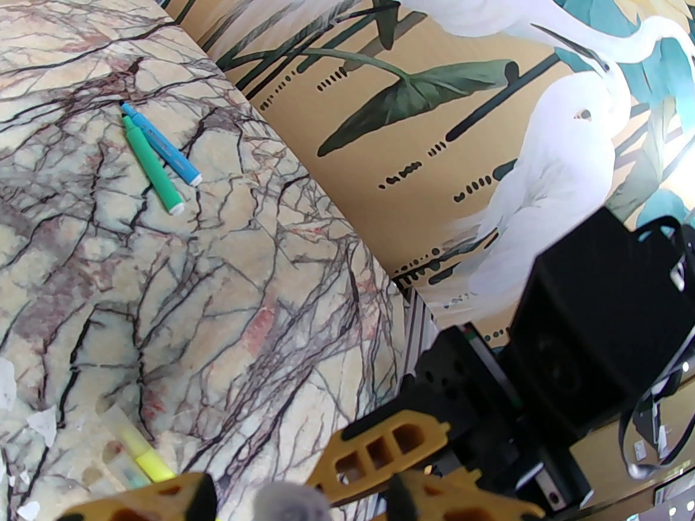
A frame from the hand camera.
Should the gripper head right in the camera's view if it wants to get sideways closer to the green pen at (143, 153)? No
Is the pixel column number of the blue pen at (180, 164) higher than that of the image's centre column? No
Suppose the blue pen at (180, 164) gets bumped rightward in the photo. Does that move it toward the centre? Yes
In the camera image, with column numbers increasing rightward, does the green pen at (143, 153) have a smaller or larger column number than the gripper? Smaller
